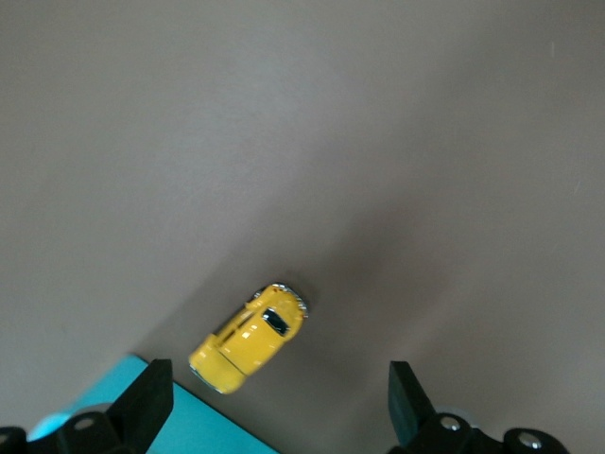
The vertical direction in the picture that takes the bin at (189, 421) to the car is up.
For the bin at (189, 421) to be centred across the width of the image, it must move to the right.
